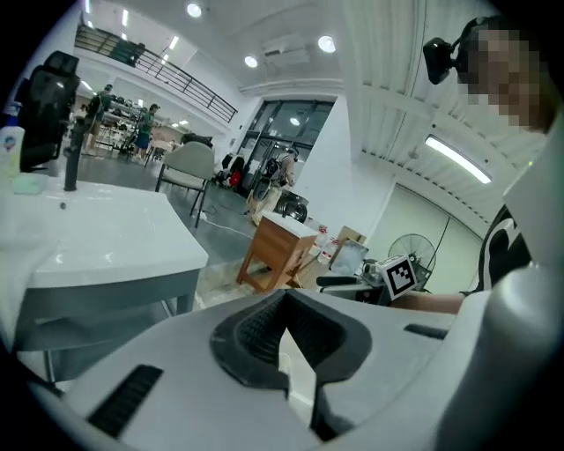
1. Which would the camera see as farther away: pixel (276, 272) or pixel (315, 249)?
(A) pixel (315, 249)
(B) pixel (276, 272)
(A) pixel (315, 249)
2. Depth to pixel (374, 132), please.
(A) 3.89 meters
(B) 7.41 meters
(C) 2.04 meters
(C) 2.04 meters
3. camera to pixel (163, 247) distance pls
(A) 0.12 meters
(B) 0.79 meters
(C) 0.42 meters
(D) 0.23 meters
(D) 0.23 meters
4. How far from the camera would you say pixel (322, 113) is?
(A) 2.17 meters
(B) 3.87 meters
(B) 3.87 meters
5. Tell me the distance between pixel (315, 249) and pixel (181, 124).
(A) 4.84 meters
(B) 7.49 meters
(B) 7.49 meters
6. What's the depth of pixel (181, 124) in this frame?
(A) 4.38 meters
(B) 3.06 meters
(A) 4.38 meters
7. Quick one: depth of pixel (339, 186)?
(A) 5.48 meters
(B) 3.25 meters
(B) 3.25 meters
